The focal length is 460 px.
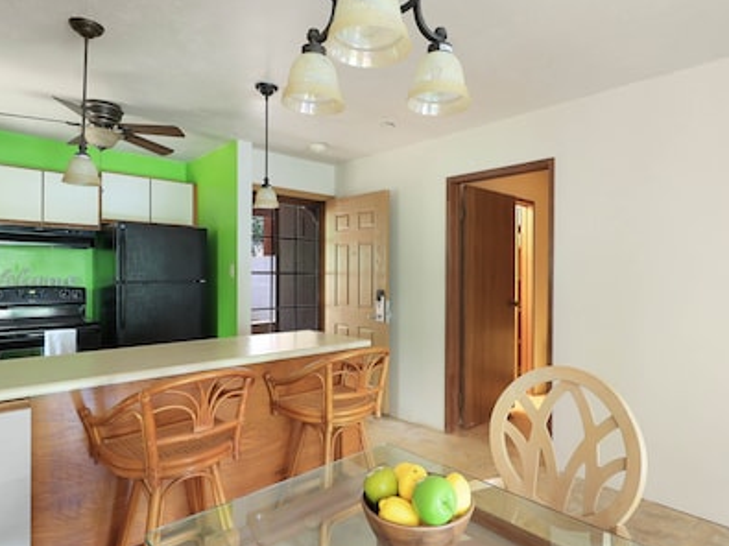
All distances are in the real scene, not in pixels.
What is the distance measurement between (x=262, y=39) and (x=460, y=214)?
2.00m

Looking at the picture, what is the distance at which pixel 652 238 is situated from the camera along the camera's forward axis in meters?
2.50

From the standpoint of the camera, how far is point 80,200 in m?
3.85

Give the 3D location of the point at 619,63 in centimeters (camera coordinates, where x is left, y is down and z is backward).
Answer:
(-130, -106, -233)

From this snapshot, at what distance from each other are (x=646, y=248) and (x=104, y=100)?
3351mm

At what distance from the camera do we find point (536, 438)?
1430 millimetres

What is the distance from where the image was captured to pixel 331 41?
43.8 inches

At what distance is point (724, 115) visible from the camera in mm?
2265

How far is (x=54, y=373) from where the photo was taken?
68.1 inches

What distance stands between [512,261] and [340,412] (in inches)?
109

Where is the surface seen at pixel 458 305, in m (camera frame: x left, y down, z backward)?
(-0.75, 0.26, -3.63)

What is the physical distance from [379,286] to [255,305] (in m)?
1.29

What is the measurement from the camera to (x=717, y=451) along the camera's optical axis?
2259mm

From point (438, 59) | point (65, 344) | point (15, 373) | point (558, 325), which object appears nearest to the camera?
point (438, 59)

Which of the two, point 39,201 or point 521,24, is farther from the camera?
point 39,201

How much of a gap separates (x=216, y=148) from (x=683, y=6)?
328cm

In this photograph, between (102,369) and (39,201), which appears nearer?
(102,369)

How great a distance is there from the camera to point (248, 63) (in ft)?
7.97

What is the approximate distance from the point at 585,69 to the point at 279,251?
307cm

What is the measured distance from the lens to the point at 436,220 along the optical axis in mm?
3685

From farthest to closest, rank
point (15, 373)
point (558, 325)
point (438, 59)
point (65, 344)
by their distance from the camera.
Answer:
1. point (65, 344)
2. point (558, 325)
3. point (15, 373)
4. point (438, 59)

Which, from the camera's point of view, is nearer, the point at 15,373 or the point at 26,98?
the point at 15,373

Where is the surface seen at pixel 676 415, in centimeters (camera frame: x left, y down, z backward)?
(-166, 76, -239)
